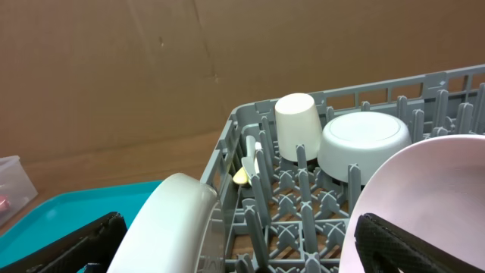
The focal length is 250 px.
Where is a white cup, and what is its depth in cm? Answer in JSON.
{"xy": [298, 125], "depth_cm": 33.9}
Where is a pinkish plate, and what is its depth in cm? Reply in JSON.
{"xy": [423, 192], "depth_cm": 14.3}
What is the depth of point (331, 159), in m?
0.302
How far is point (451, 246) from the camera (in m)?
0.136
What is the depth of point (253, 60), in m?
0.569
